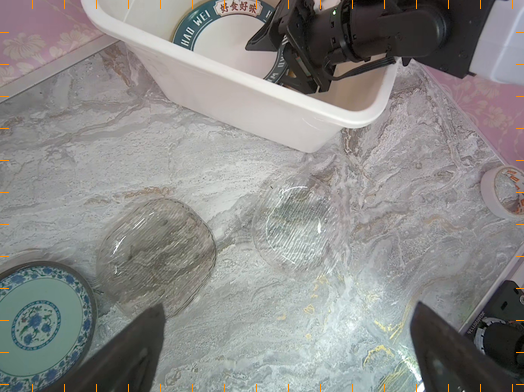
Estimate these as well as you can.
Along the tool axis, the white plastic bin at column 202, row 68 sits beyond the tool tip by 21 centimetres.
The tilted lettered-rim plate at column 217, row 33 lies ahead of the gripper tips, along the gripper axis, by 40 centimetres.
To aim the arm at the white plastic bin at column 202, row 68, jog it 8 centimetres to the left and 6 centimetres up.
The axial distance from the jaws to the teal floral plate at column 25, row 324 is 15 centimetres.
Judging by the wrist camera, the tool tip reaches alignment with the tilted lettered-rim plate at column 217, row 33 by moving up.
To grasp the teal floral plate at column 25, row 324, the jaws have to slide left.
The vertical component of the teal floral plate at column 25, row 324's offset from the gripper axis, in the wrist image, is 22 centimetres down.
